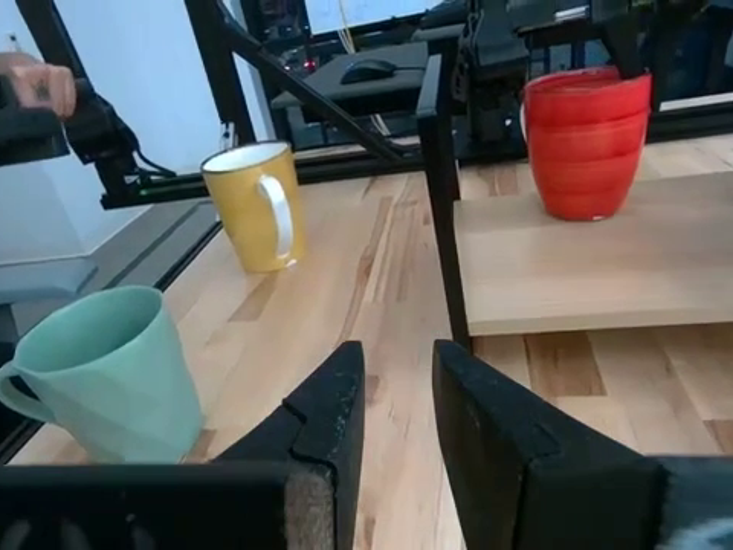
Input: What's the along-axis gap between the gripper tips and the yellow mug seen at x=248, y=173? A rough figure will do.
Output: The yellow mug seen at x=248, y=173: 0.37 meters.
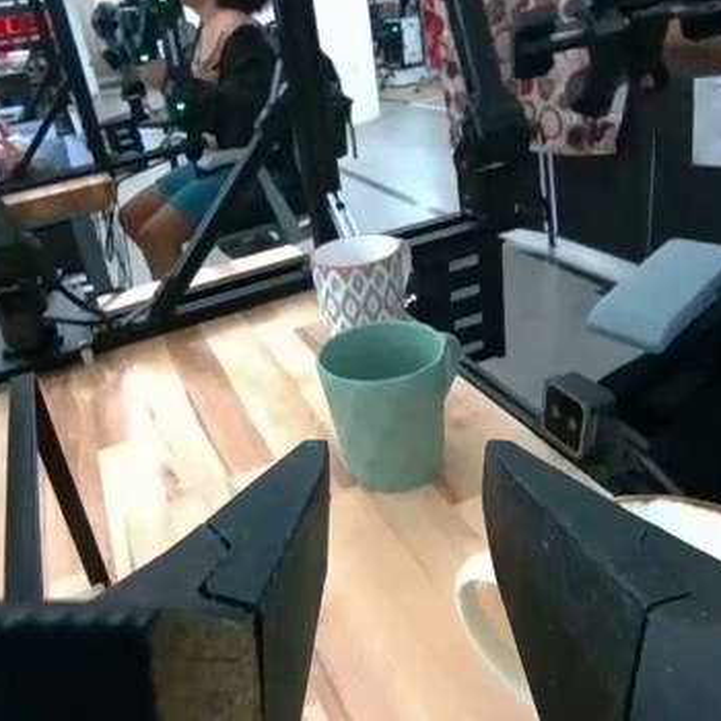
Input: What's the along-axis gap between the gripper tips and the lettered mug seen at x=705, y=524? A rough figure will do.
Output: The lettered mug seen at x=705, y=524: 0.12 meters.
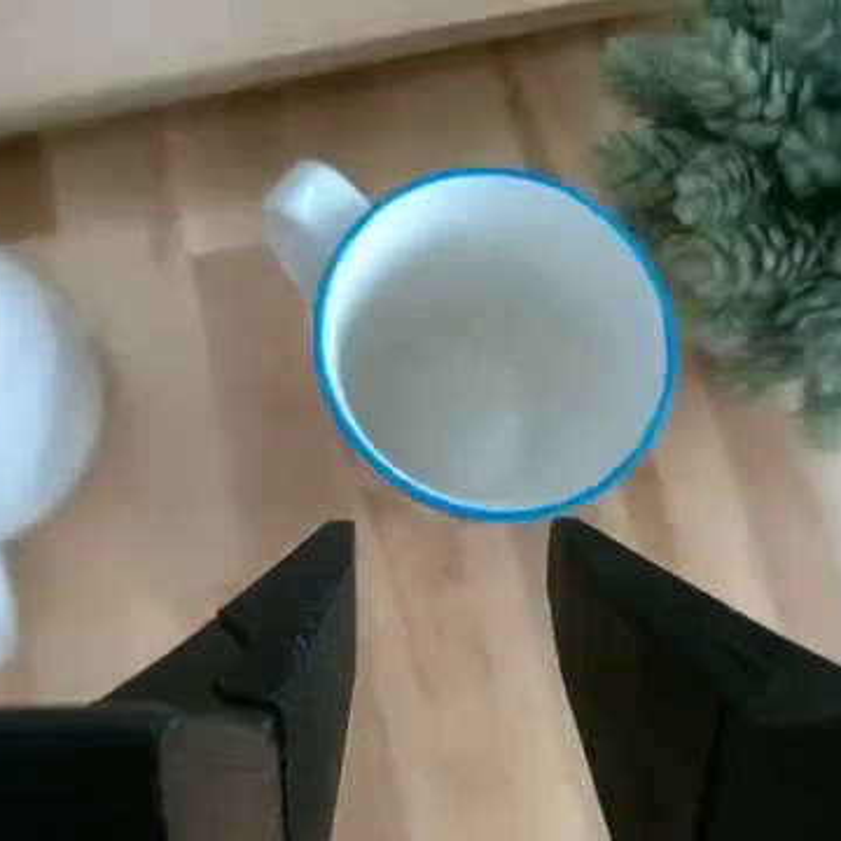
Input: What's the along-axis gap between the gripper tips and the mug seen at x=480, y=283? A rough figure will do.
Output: The mug seen at x=480, y=283: 0.11 meters.
